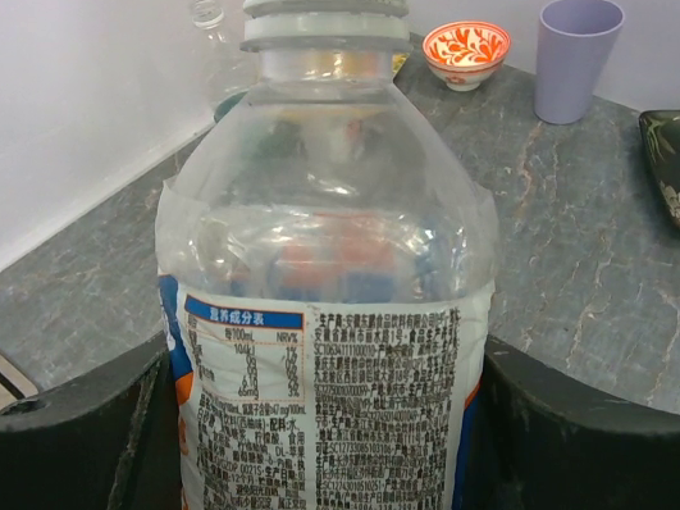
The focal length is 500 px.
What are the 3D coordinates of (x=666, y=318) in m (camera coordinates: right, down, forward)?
(0.298, 0.058, 0.459)

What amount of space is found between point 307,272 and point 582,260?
0.499 metres

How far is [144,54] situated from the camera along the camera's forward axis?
0.637 meters

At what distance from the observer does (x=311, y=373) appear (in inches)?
3.12

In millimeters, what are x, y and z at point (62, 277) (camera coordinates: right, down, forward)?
(-330, 27, 587)

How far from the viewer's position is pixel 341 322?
0.077 metres

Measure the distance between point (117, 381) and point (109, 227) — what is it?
0.608 metres

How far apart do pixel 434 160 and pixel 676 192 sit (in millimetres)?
553

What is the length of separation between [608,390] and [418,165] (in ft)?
1.390

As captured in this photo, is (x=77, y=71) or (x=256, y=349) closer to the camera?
(x=256, y=349)

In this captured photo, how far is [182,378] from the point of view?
9.1cm

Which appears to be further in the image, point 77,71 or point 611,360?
point 77,71

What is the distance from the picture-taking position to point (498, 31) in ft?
2.218

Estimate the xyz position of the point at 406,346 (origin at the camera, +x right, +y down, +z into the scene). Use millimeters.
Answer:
(10, 14, 78)

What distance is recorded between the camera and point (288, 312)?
76 mm

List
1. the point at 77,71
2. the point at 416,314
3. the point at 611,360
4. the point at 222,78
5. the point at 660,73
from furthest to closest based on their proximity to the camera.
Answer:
the point at 660,73, the point at 77,71, the point at 222,78, the point at 611,360, the point at 416,314

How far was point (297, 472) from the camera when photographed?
86 mm

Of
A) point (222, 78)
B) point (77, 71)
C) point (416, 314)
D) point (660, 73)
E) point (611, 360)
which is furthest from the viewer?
point (660, 73)

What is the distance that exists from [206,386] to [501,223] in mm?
507

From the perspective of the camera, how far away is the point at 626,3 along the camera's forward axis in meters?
0.609

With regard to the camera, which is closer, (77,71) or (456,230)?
(456,230)

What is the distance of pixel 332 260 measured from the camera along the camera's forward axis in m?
0.076

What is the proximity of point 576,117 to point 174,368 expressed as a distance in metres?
0.660
